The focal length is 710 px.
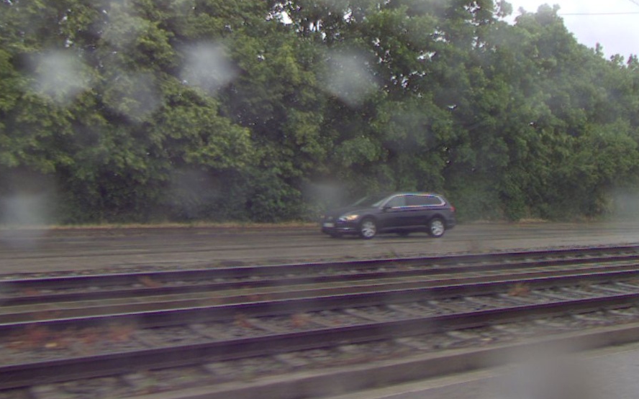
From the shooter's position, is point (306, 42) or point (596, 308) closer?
point (596, 308)

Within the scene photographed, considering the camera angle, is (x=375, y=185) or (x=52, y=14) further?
(x=375, y=185)

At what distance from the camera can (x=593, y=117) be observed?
41.4m

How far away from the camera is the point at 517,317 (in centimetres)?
748

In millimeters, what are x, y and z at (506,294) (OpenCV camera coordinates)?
(2286, 1130, 9283)

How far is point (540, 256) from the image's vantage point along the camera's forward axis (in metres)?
13.4

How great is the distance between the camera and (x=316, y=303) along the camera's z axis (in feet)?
26.5

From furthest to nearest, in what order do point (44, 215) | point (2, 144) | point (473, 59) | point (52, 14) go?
point (473, 59)
point (52, 14)
point (44, 215)
point (2, 144)

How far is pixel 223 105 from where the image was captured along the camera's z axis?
27.2 metres

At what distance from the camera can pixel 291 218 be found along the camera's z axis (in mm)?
29245

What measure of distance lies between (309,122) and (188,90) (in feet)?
16.4

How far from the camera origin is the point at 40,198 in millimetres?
23944

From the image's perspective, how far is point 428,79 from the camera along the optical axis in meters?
35.2

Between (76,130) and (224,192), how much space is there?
6109mm

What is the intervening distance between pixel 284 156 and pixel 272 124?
1911mm

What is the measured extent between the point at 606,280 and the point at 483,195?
23.9 m

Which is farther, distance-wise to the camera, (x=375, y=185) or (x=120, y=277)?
(x=375, y=185)

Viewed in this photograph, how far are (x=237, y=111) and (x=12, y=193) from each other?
9717 millimetres

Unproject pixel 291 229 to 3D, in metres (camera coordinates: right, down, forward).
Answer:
(-1.21, 1.20, 29.31)

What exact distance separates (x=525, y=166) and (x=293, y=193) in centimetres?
1298

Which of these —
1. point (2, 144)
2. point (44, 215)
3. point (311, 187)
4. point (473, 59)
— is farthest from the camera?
point (473, 59)

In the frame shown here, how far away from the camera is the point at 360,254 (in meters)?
12.7

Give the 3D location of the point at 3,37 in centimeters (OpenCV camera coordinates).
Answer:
(-1089, -536, 2305)
